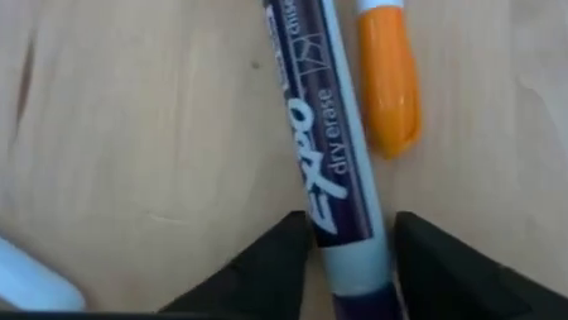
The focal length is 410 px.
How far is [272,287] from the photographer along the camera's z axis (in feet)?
0.227

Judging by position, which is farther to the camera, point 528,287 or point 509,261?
point 509,261

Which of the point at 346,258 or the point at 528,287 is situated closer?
the point at 528,287

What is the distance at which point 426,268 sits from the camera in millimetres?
77

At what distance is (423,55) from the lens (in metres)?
0.102

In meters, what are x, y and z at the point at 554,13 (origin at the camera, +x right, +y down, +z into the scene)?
(0.070, -0.038, 0.102)

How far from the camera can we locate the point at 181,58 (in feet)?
0.340

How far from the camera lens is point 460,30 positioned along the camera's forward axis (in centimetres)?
10.2

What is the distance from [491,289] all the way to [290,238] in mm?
41

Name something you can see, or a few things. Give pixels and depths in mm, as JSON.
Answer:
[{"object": "purple marker", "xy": [314, 116], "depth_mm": 83}, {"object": "orange-capped marker", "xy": [388, 66], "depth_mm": 90}]

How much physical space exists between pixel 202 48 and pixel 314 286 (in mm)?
65

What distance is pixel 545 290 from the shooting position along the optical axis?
0.062 m

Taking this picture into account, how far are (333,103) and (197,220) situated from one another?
45mm

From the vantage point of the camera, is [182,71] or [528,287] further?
[182,71]

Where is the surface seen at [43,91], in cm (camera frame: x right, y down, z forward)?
(-6.0, -1.7, 10.4)

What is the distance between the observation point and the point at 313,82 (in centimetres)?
8.3

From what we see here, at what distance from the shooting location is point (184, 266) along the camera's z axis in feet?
0.330

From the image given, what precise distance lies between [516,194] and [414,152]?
0.028 m
